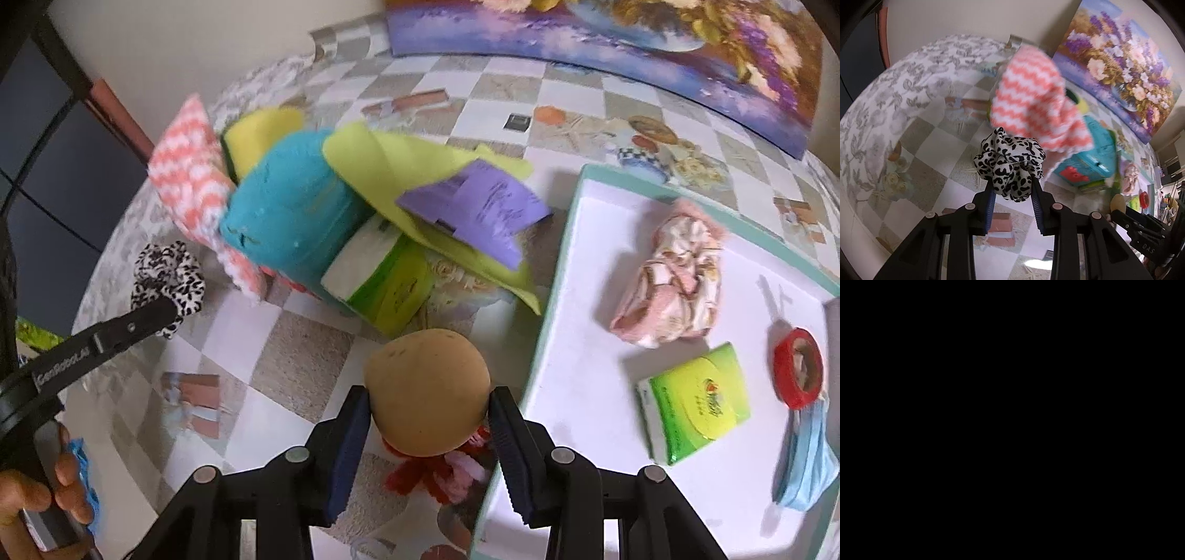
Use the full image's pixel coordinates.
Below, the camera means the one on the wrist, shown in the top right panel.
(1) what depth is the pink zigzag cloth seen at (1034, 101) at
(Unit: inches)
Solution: 5.9 inches.
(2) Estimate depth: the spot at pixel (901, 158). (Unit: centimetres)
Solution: 15.5 centimetres.
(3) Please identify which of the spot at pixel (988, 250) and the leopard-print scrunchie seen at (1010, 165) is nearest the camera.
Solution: The leopard-print scrunchie seen at (1010, 165).
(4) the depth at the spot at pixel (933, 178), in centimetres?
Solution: 15.9 centimetres.
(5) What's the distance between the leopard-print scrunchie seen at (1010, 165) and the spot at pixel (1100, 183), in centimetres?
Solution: 15.3 centimetres.
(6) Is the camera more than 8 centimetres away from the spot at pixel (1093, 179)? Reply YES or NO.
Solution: YES.
